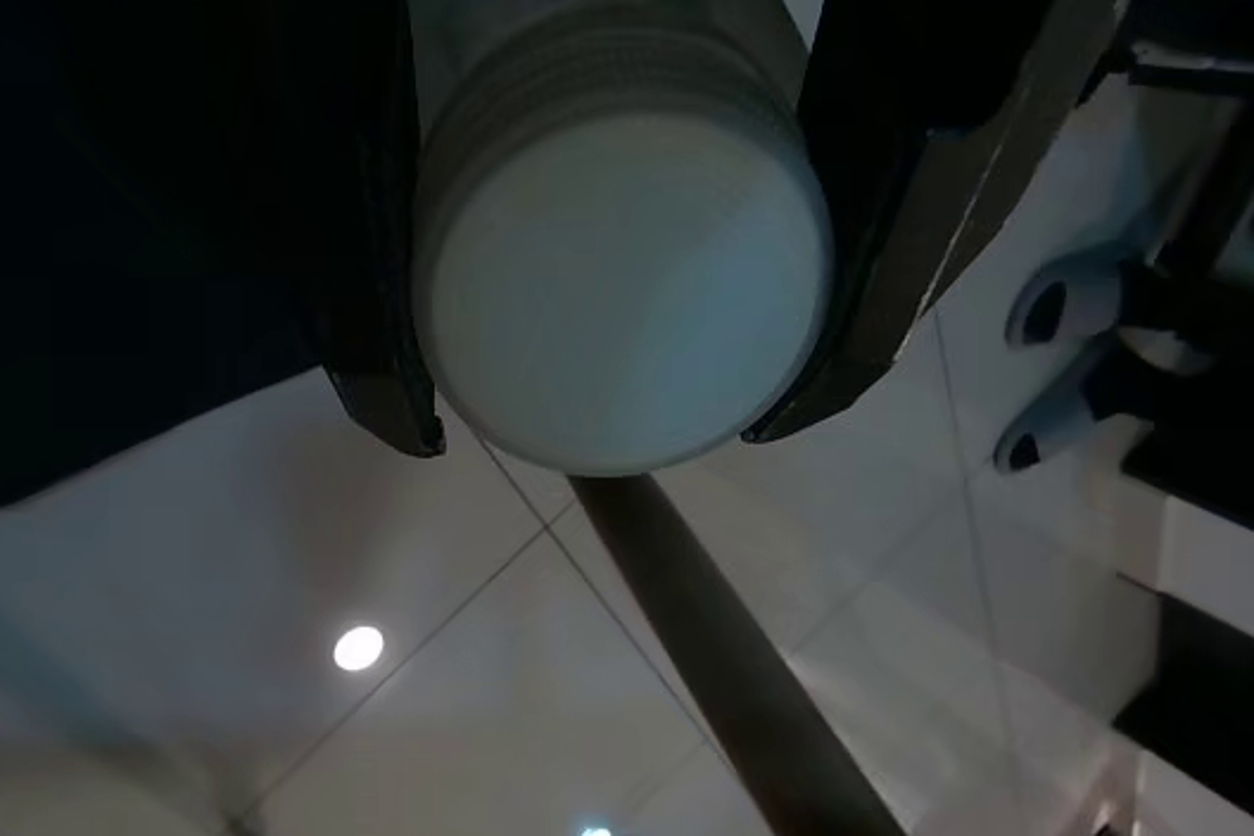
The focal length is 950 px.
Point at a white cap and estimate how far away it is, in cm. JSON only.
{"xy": [621, 262], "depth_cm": 7.3}
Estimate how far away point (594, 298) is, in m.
0.075
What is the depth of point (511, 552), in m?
1.026
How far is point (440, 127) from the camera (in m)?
0.073
